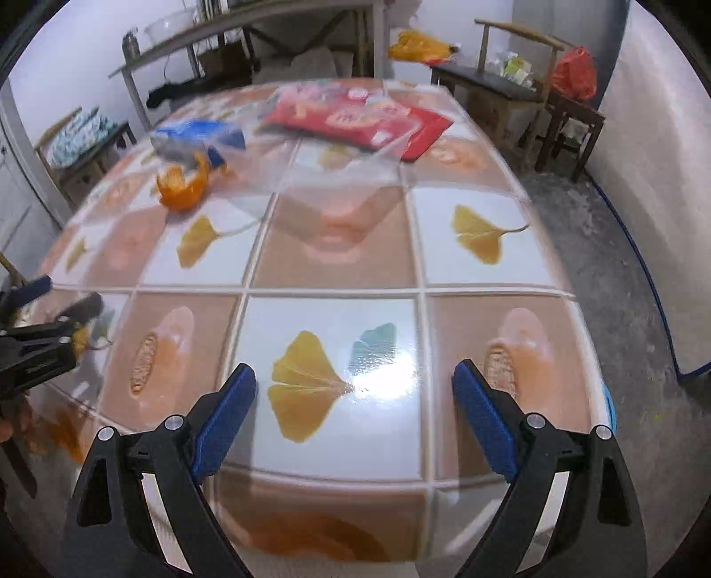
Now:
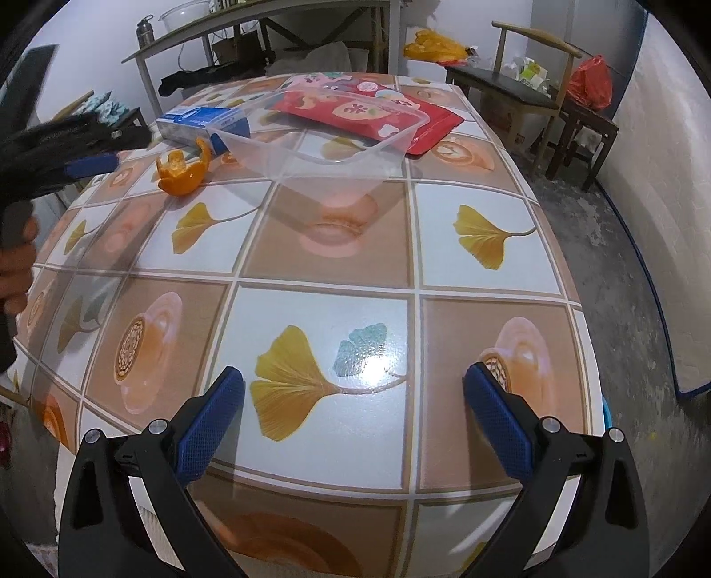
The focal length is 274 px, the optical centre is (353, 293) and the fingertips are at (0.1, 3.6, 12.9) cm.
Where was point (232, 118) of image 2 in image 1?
[227, 132]
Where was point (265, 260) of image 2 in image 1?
[272, 270]
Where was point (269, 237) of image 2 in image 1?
[275, 247]
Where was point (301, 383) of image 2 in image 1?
[317, 384]
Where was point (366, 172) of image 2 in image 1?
[363, 179]
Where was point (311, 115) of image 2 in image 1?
[304, 125]
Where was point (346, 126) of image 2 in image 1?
[339, 134]
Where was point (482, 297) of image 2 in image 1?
[483, 291]
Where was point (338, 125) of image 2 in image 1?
[331, 134]
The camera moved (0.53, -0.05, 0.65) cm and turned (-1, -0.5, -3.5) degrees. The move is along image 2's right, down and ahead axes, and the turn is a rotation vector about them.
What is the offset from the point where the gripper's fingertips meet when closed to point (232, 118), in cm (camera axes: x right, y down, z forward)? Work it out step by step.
Same point in image 1: (227, 132)
Lens distortion: too large to triangulate
Depth by eye ≈ 21.1 cm
Right of the camera ≈ -12.0 cm
Down from the camera ≈ -17.4 cm
Offset = (right, down, depth) − fingertips = (-12.0, -17.4, 21.1) − (0.1, 3.6, 12.9) = (-12.1, -21.0, 8.2) cm
If I closed now, would that point be between the fingertips? no
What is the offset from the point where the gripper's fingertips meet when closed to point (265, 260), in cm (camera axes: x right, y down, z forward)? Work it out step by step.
Same point in image 1: (272, 270)
Lens distortion: too large to triangulate
Depth by eye ≈ 14.9 cm
Right of the camera ≈ -5.0 cm
Down from the camera ≈ -1.9 cm
Offset = (right, down, depth) − fingertips = (-5.0, -1.9, 14.9) − (0.1, 3.6, 12.9) = (-5.1, -5.5, 2.0) cm
If I closed now, would that point be between the fingertips? no
